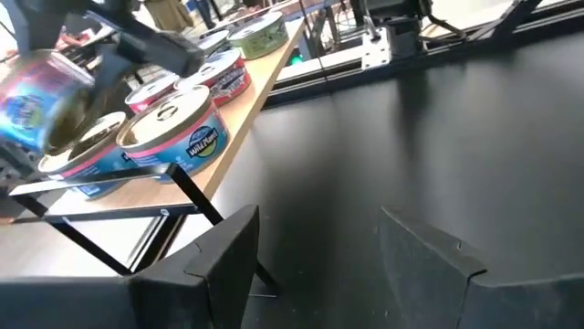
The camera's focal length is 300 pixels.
Prompt: Would shifting the gripper to the right, as the camera sees it, shrink its sideways misalignment with the lid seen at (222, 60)?
Response: No.

Prompt: If the lid were moved to the opposite side of the gripper, would it then be to the left of the gripper from the camera's view?
Response: No.

